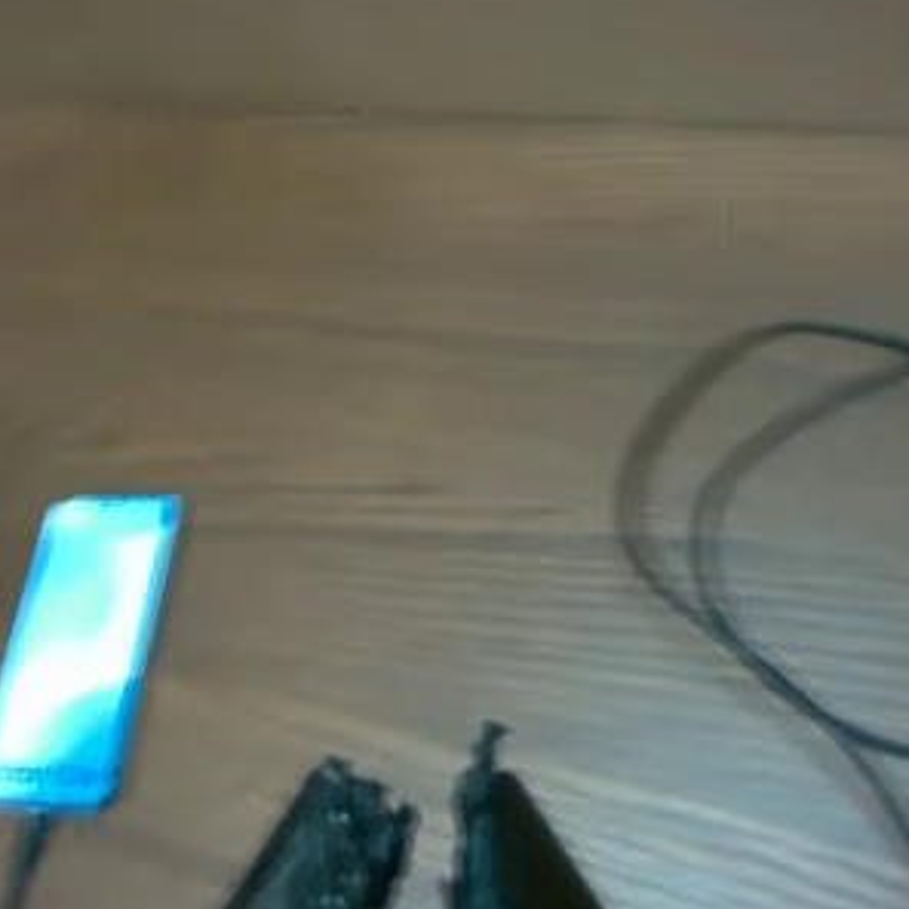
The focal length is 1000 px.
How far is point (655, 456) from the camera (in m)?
0.486
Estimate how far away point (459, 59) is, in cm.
59.7
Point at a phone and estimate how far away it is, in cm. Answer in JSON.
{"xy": [90, 606], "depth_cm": 50.6}
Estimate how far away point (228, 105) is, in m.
0.687
